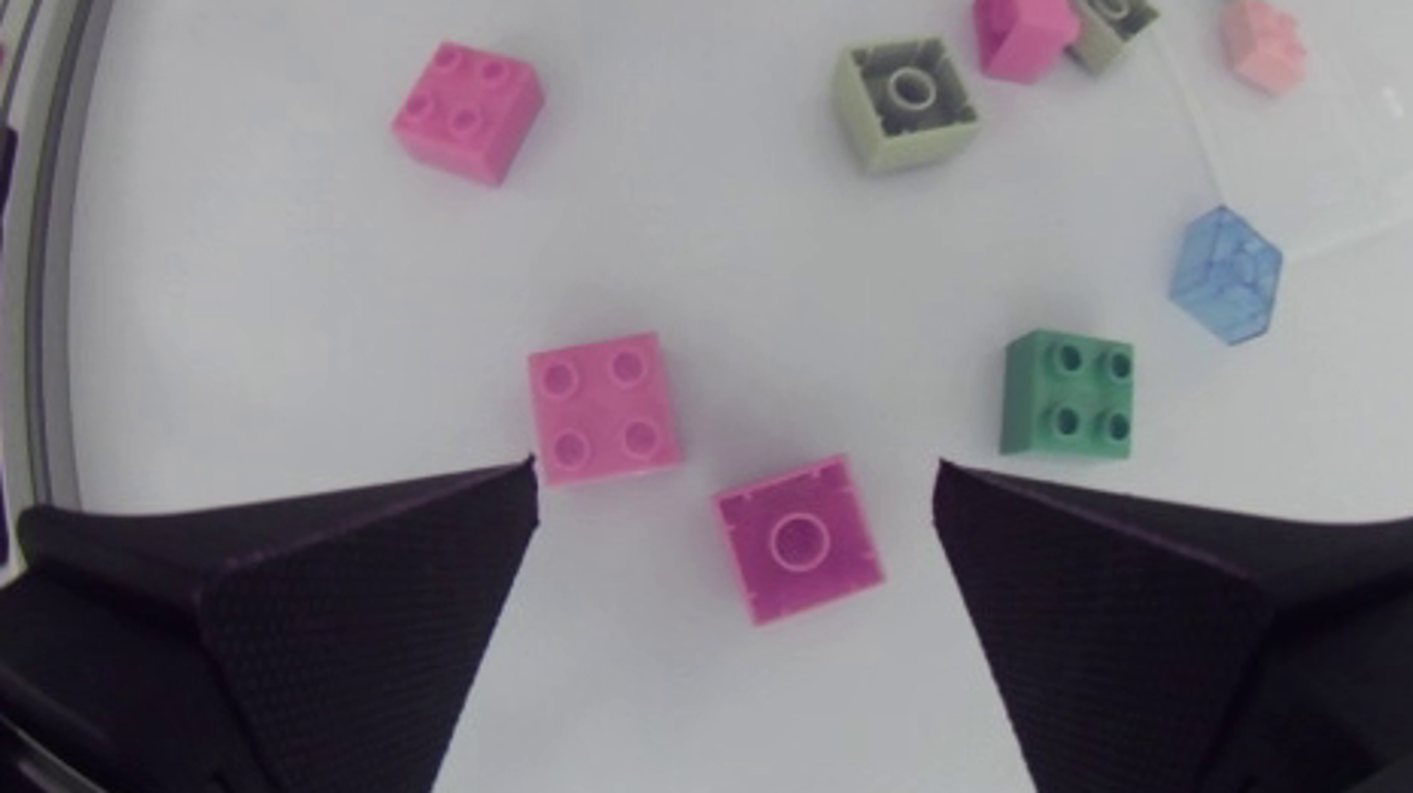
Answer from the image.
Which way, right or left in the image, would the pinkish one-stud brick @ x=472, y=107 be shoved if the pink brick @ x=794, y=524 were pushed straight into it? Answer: left
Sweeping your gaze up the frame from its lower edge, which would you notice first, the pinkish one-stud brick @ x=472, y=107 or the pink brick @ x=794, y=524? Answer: the pink brick
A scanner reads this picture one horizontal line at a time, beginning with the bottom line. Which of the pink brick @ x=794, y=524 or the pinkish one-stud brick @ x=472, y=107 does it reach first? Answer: the pink brick
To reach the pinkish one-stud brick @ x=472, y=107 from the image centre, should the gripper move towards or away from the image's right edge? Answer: away from
